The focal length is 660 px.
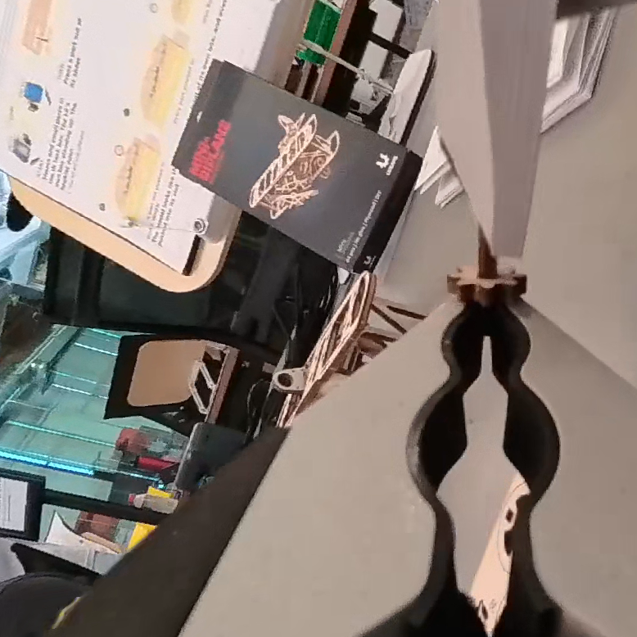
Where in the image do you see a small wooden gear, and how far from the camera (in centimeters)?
(488, 283), 11.9 centimeters

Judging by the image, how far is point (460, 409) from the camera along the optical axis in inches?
4.03

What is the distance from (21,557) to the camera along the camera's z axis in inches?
60.26

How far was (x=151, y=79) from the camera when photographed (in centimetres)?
62.1

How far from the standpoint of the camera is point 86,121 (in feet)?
2.167

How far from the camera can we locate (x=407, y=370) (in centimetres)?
10.8

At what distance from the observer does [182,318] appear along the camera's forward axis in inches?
66.16

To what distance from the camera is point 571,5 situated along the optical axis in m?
0.091
